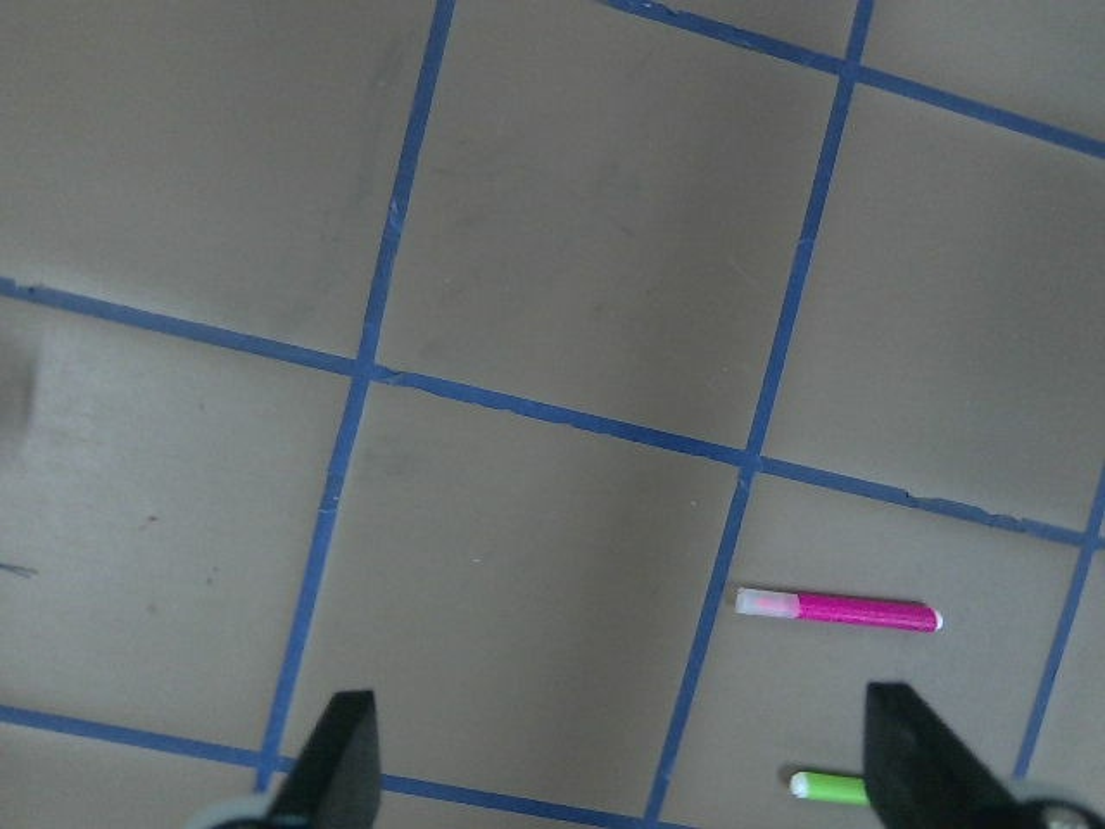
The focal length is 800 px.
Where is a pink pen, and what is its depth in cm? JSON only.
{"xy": [753, 603], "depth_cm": 49.4}
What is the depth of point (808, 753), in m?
0.515
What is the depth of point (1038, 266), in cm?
50.0
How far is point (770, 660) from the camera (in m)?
0.505
